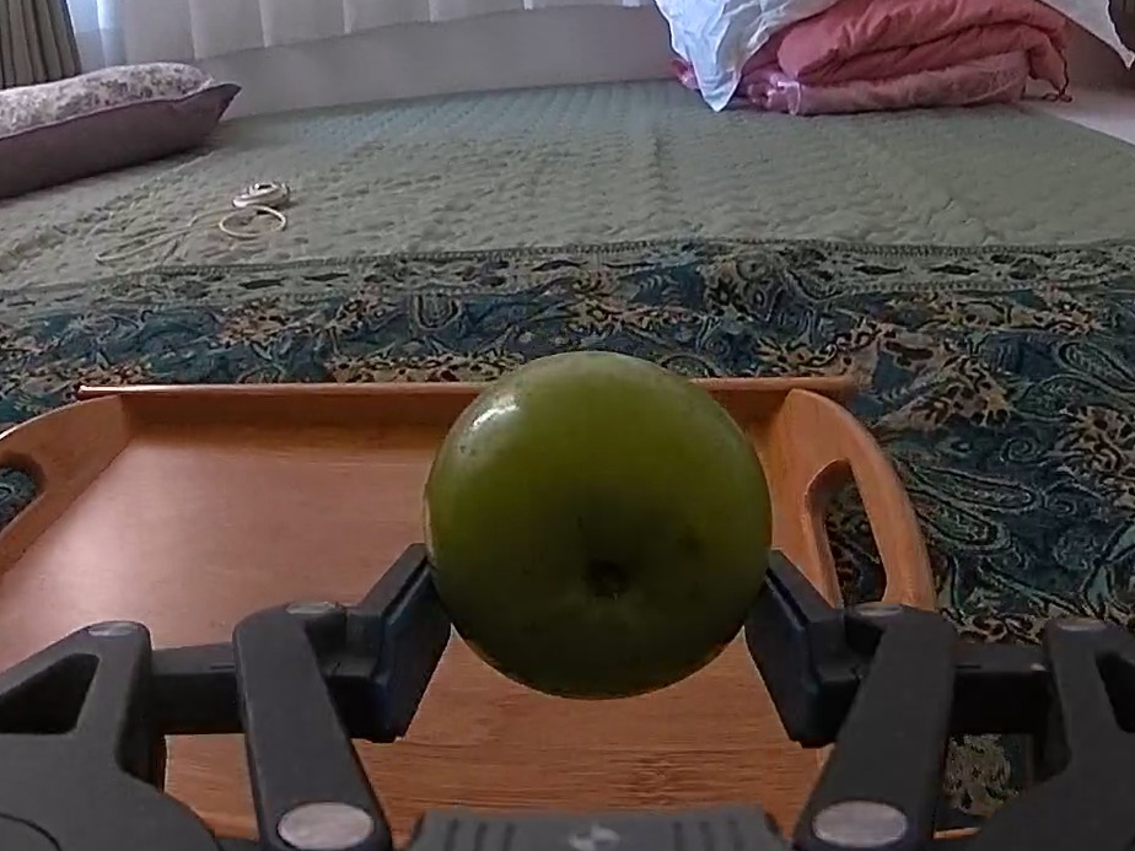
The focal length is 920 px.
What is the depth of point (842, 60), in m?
1.252
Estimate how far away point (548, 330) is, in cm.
53.0
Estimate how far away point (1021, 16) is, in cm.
123.9
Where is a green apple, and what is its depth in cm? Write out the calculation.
Location: (595, 522)
Edge pixels: (426, 525), (770, 525)
Size in the image = 770 − 426 = 344 px
Real size ≈ 4.5 cm
Depth = focal length × real size ÷ size in the image = 920 × 4.5 ÷ 344 = 12.0 cm
